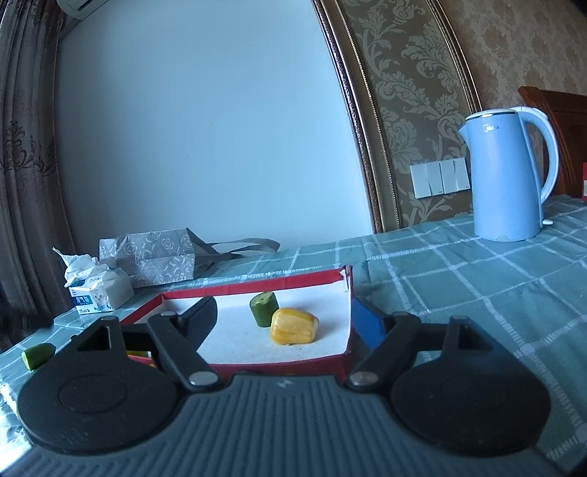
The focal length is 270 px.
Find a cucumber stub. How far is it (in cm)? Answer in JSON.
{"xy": [263, 305], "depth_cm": 31.2}
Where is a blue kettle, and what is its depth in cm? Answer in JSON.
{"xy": [510, 196], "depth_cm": 34.3}
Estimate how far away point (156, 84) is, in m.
0.802
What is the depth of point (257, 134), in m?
0.776
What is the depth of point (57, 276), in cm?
80.9
